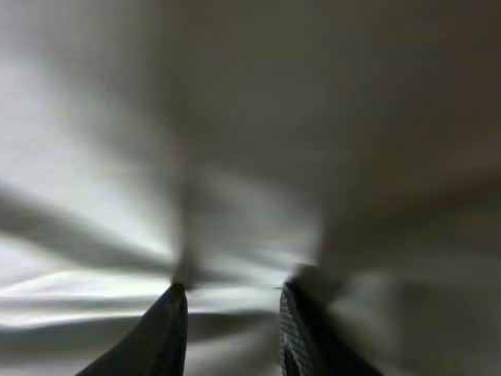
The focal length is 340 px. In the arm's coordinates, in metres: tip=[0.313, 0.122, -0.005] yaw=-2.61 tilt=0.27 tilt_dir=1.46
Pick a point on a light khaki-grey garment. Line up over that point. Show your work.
Light khaki-grey garment: pixel (355, 121)
Spot straight below the gripper: (239, 282)
Gap right in the image ≈ 0.022 m
Gap up in the image ≈ 0.055 m
Image right, in the arm's axes = (cos(yaw), sin(yaw)) = (cos(-2.61), sin(-2.61)) = (-0.862, -0.507)
Image up, in the arm's axes = (-sin(yaw), cos(yaw)) = (0.507, -0.862)
Move = gap right * image right + gap up * image up = 0.022 * (-0.862, -0.507) + 0.055 * (0.507, -0.862) = (0.009, -0.059) m
New position = tip + move = (0.313, 0.122) + (0.009, -0.059) = (0.322, 0.063) m
Distance to move = sqrt(0.009^2 + (-0.059)^2) = 0.060 m
Already lined up (within 0.02 m)? 0.060 >= 0.02, so no
